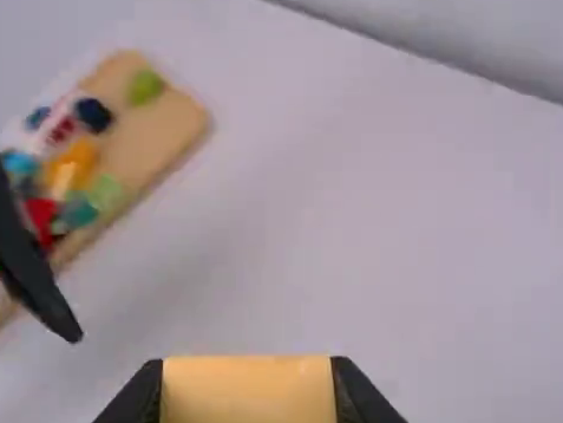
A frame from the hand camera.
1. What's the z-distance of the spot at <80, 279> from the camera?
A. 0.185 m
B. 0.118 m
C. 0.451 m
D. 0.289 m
C
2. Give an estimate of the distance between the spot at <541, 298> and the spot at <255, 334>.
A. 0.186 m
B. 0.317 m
A
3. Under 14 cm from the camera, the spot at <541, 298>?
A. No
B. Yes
A
